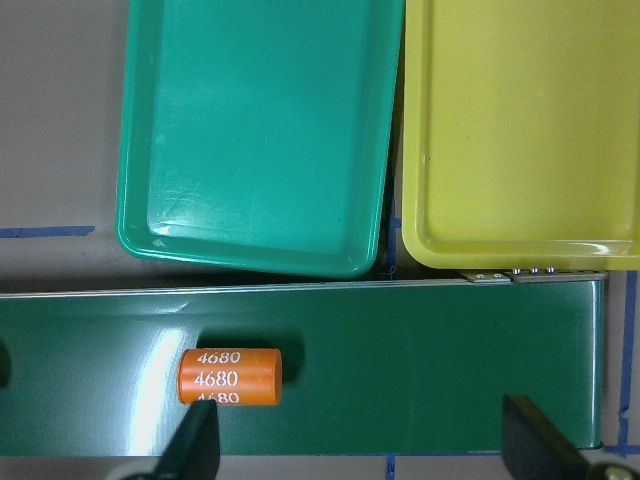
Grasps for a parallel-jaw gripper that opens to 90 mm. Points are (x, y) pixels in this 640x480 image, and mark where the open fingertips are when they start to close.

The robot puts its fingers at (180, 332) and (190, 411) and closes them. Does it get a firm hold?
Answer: Yes

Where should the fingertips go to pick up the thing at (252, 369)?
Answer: [[231, 335], [233, 408]]

